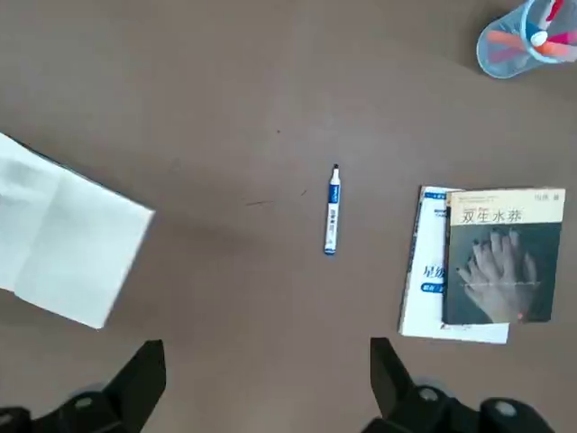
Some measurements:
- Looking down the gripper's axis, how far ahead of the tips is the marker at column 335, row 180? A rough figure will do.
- Something like 15 inches.
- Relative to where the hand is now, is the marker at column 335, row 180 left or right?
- My answer: right.
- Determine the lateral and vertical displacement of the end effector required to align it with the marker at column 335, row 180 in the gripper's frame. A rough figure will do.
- Shift 3 inches to the right and 3 inches up.
